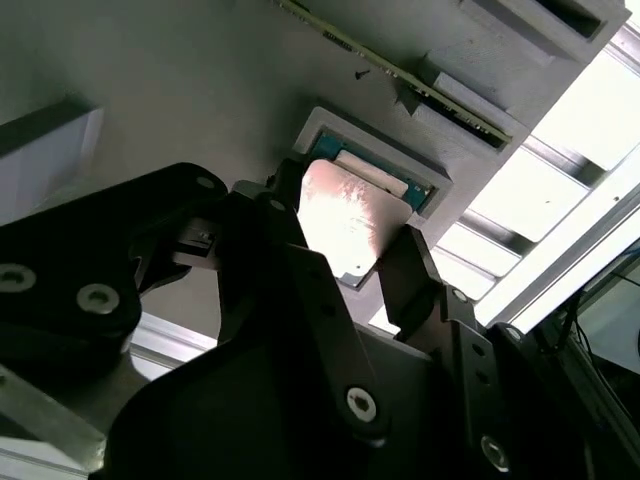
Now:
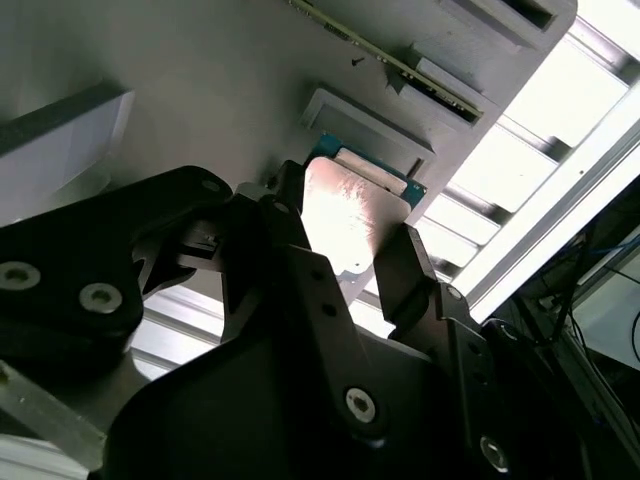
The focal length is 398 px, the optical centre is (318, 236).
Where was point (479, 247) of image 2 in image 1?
[497, 279]
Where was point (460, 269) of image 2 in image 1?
[475, 302]
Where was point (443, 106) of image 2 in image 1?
[464, 129]
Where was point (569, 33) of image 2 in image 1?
[611, 41]
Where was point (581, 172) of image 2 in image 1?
[616, 198]
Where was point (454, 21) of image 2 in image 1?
[476, 27]
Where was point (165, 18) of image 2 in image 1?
[135, 24]
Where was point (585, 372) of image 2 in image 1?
[591, 381]
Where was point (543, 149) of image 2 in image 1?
[573, 172]
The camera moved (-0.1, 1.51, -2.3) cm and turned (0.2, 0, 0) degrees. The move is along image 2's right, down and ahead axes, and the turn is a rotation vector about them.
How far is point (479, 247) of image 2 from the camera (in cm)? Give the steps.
Match in image 1: (497, 279)
Lens distortion: small
Without the rotation = (497, 279) rotated by (-0.2, 0, 0) degrees = (497, 280)
Parallax in y = 280 − 247 = 33 px
Pixels from centre = 280 − 236 = 44 px
Depth = (focal length × move down − pixels from centre × move ahead) ÷ parallax = (398 × 1.51 − 44 × (-2.3)) ÷ 33 = (600.98 − (-101.2)) ÷ 33 = 702.18 ÷ 33 = 21.3 cm
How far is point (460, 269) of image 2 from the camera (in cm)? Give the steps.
Match in image 1: (475, 302)
Lens distortion: small
Without the rotation = (475, 302) rotated by (-0.2, 0, 0) degrees = (475, 303)
Parallax in y = 303 − 269 = 34 px
Pixels from centre = 303 − 236 = 67 px
Depth = (focal length × move down − pixels from centre × move ahead) ÷ parallax = (398 × 1.51 − 67 × (-2.3)) ÷ 34 = (600.98 − (-154.1)) ÷ 34 = 755.08 ÷ 34 = 22.2 cm
